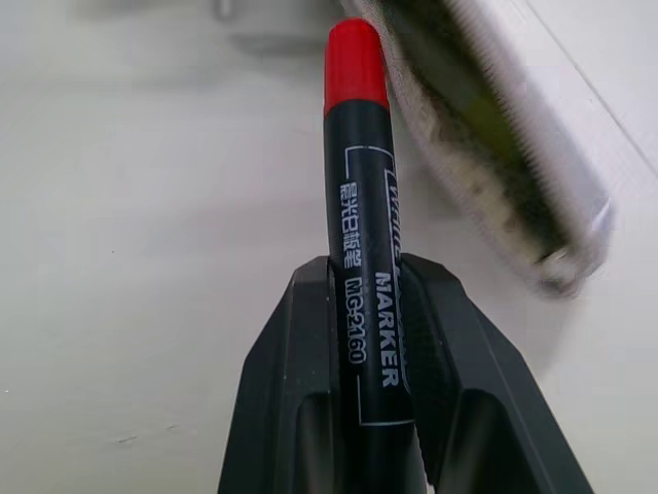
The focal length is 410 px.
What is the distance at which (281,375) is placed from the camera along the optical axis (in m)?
0.06

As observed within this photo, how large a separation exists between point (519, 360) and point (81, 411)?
0.11 meters

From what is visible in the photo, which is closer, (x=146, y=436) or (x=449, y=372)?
(x=449, y=372)

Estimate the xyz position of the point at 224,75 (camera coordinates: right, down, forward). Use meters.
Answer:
(-0.043, -0.075, 0.176)

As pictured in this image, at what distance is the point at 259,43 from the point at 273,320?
162mm

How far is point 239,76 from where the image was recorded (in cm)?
17.8

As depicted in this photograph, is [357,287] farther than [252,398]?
Yes

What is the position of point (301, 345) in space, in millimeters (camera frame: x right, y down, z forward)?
(-3, 15, 63)

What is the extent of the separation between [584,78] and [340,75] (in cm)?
24.7

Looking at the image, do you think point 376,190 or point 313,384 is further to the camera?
point 376,190

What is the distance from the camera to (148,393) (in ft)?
0.37

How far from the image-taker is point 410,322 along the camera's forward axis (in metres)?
0.08

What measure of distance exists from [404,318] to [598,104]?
0.26m

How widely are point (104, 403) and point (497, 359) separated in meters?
0.10

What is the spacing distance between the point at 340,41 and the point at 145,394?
10.8 cm

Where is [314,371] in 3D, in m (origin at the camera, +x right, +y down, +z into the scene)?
(-0.001, 0.018, 0.060)

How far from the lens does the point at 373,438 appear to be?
0.234 feet

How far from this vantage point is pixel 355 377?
0.08 m

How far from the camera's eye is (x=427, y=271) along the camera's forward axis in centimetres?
7.9

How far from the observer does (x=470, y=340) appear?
0.06 meters

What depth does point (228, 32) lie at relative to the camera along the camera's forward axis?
7.41 inches
